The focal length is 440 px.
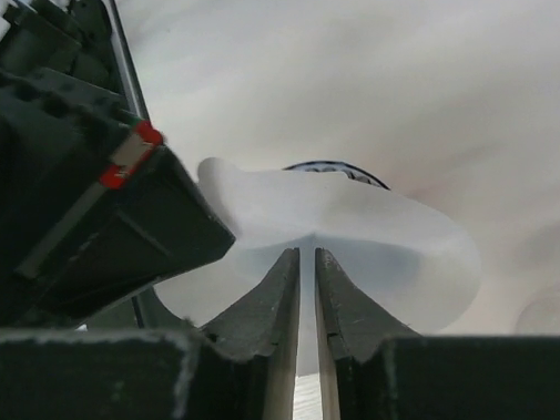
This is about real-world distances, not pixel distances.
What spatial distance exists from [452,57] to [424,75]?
1.33 inches

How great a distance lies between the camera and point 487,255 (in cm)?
39.4

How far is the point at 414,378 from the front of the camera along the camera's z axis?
31 millimetres

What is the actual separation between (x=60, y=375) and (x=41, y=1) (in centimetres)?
43.7

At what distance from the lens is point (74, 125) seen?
10.9 cm

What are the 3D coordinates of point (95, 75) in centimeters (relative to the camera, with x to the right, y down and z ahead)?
(-18.7, -13.7, 45.3)

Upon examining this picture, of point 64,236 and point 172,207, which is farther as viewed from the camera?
point 172,207

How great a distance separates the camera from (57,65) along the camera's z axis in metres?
0.39

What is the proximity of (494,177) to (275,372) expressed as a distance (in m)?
0.39

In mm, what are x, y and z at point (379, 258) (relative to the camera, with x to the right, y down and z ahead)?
(40, 19, 169)

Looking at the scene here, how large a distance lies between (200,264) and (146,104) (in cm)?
35.1

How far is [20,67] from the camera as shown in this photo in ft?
1.20

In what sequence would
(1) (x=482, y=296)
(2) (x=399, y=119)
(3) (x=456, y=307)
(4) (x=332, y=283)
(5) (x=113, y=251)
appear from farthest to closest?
(2) (x=399, y=119) → (1) (x=482, y=296) → (3) (x=456, y=307) → (5) (x=113, y=251) → (4) (x=332, y=283)

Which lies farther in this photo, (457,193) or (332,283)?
(457,193)

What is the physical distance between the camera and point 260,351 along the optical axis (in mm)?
66

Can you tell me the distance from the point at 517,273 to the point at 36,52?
1.514 ft

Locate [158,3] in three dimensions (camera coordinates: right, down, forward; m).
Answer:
(-0.137, -0.232, 0.494)

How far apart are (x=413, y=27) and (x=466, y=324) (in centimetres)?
29.7

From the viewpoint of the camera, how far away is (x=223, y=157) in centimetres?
46.0

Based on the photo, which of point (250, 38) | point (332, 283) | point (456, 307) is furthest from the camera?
point (250, 38)

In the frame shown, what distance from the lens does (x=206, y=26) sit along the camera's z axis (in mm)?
478

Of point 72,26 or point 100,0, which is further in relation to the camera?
point 100,0

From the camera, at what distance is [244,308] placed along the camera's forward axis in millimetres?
92
